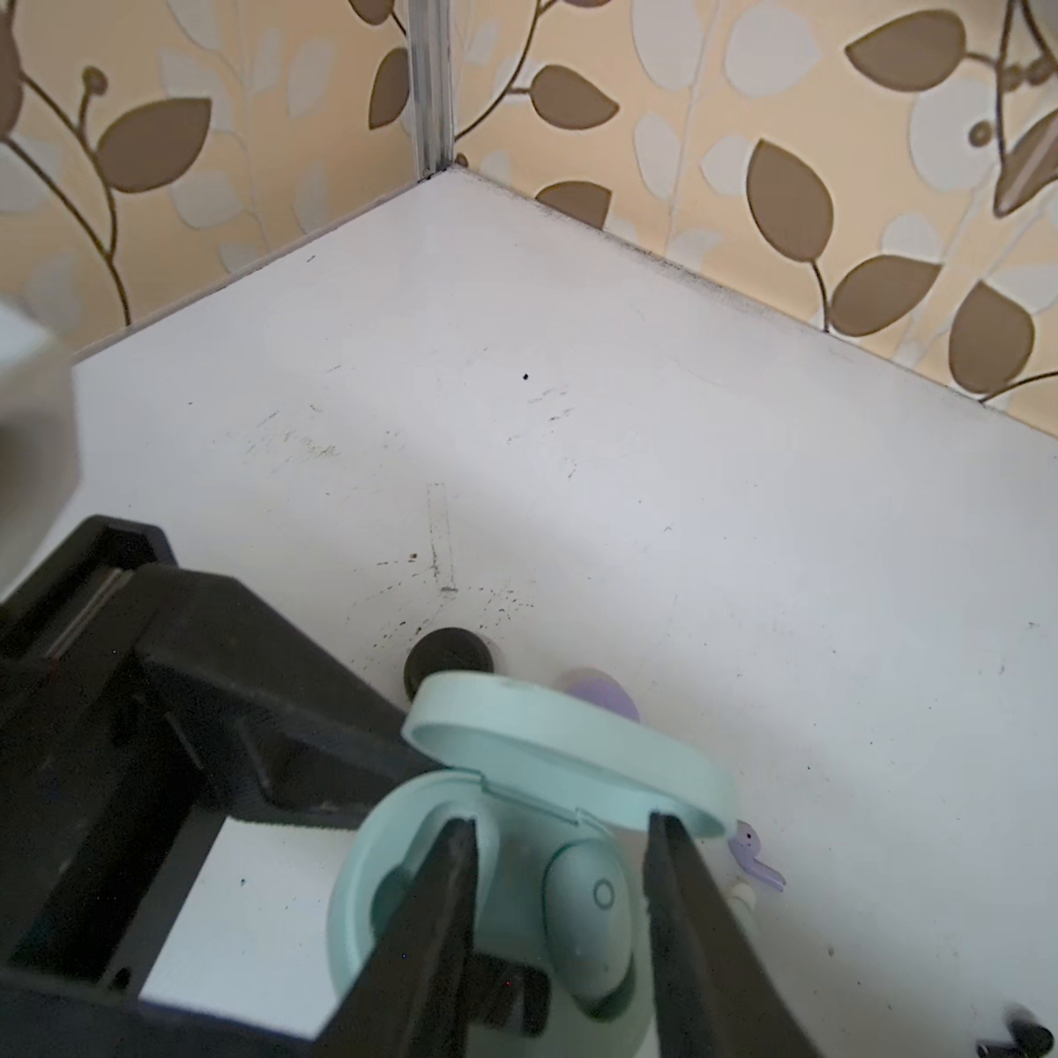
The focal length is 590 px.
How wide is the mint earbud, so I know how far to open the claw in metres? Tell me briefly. Something like 0.015 meters.
